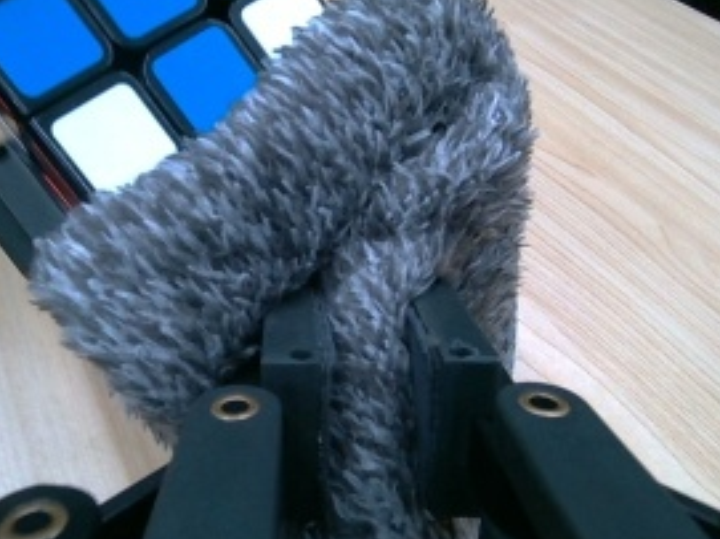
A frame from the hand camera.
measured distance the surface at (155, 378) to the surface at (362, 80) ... 5cm
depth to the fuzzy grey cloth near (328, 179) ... 9cm
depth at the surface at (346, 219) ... 9cm
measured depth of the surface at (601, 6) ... 47cm
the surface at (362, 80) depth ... 9cm
